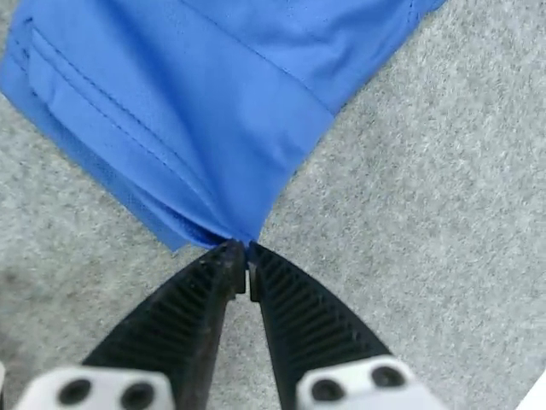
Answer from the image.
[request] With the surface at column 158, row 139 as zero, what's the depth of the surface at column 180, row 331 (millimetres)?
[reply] -69mm.
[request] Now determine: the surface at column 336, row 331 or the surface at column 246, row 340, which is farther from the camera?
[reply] The surface at column 246, row 340.
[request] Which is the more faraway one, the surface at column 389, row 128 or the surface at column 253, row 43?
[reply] The surface at column 389, row 128.
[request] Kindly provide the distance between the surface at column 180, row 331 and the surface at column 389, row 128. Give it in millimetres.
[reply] 174mm.
